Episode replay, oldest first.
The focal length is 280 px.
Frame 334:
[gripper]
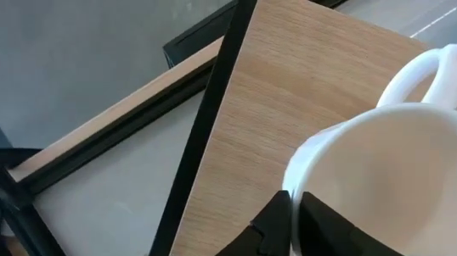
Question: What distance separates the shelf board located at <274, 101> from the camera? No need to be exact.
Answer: 7 inches.

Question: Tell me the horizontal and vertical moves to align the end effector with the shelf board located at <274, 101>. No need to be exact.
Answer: Left: 0 inches, then up: 1 inch.

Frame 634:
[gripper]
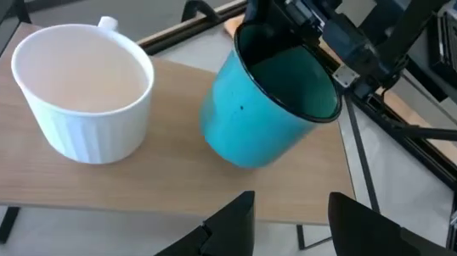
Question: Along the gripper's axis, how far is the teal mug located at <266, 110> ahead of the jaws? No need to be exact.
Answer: 4 inches.

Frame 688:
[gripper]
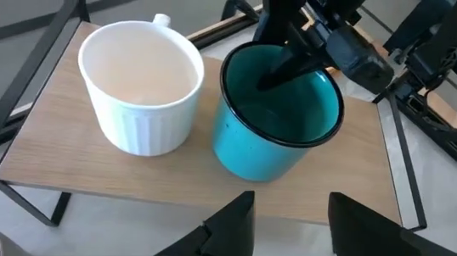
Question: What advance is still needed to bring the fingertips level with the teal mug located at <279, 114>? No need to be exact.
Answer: 8 inches.

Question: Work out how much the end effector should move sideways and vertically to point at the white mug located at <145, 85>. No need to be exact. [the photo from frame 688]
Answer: Left: 5 inches, then up: 1 inch.

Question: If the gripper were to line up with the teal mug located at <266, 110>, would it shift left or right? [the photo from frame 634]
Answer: Left.

